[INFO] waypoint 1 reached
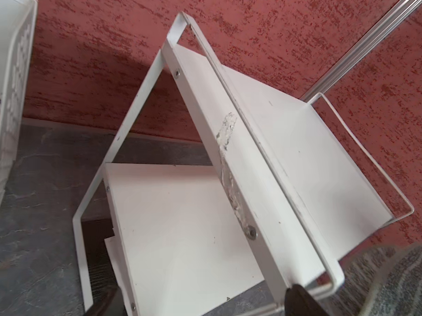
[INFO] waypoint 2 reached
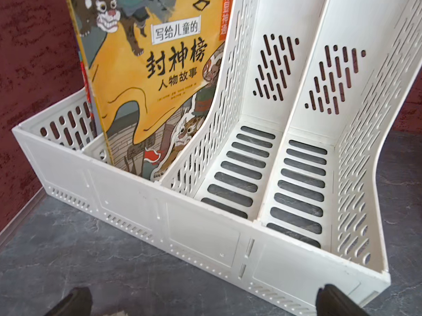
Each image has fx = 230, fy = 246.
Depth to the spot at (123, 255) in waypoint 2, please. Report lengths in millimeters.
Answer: 230 mm from the camera.
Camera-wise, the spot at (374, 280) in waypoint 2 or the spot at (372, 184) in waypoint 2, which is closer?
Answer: The spot at (374, 280) in waypoint 2 is closer to the camera.
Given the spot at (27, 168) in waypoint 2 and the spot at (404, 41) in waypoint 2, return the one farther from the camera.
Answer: I think the spot at (27, 168) in waypoint 2.
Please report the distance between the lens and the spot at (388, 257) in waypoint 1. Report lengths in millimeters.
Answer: That's 208 mm.
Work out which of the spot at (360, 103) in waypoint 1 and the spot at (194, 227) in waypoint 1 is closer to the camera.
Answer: The closer one is the spot at (194, 227) in waypoint 1.
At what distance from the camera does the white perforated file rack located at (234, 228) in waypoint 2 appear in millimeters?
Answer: It's 168 mm away.
